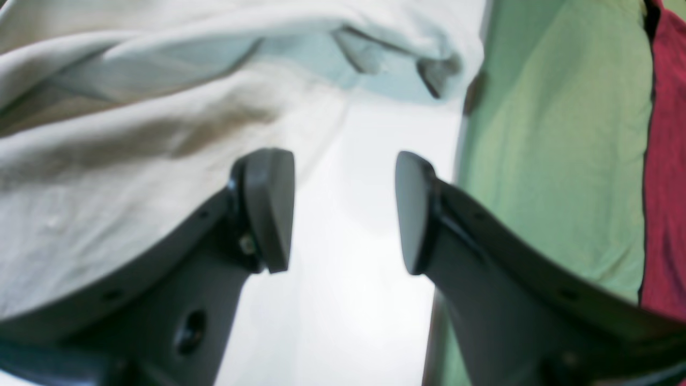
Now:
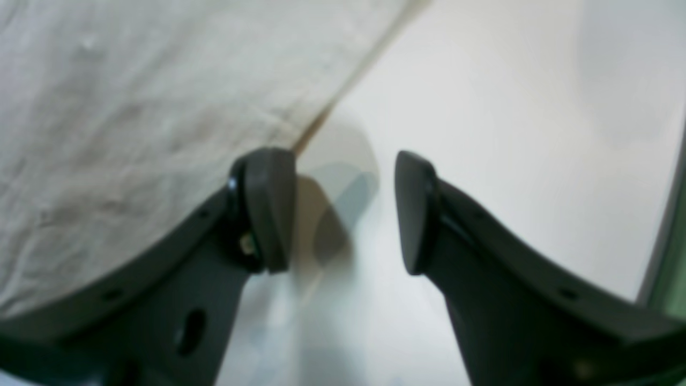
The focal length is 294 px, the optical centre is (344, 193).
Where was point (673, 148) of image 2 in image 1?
hidden
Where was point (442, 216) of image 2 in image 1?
on the gripper
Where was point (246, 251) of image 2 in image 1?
on the gripper
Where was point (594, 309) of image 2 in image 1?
on the gripper
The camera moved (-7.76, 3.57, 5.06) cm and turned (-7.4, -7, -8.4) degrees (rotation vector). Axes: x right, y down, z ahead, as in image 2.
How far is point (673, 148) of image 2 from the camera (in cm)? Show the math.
Match in image 1: hidden, so can't triangulate
Depth by eye ≈ 15.0 cm
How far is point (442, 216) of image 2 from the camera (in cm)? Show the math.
Match in image 1: it moves with the camera, so can't triangulate
Depth by eye ≈ 8.1 cm
